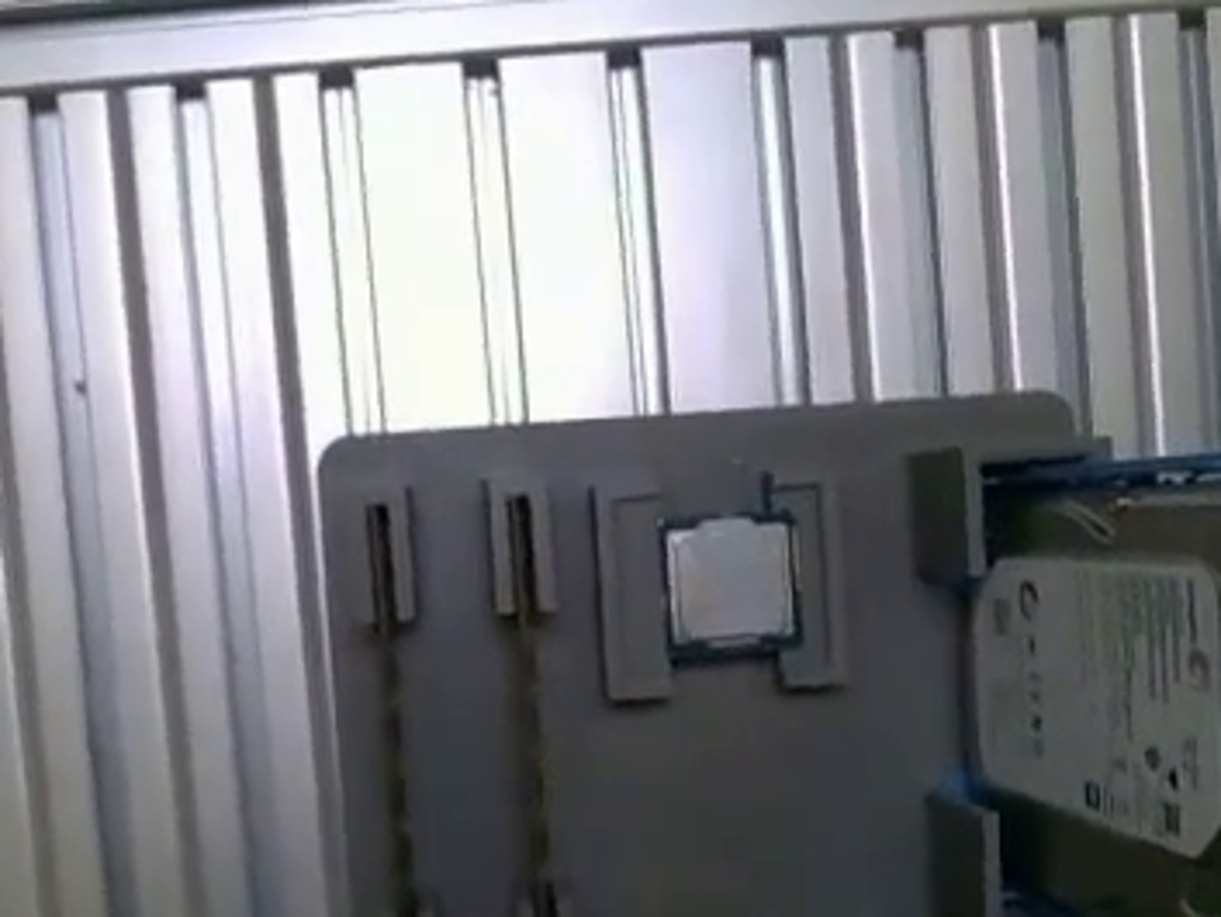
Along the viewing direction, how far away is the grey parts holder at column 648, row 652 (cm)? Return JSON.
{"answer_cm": 36.1}
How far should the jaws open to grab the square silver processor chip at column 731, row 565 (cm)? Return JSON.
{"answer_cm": 3.4}
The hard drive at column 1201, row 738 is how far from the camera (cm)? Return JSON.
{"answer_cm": 26.2}
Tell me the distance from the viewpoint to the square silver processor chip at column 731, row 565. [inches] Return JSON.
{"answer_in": 14.1}
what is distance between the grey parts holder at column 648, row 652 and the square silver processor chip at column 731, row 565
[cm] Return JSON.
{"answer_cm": 3.1}
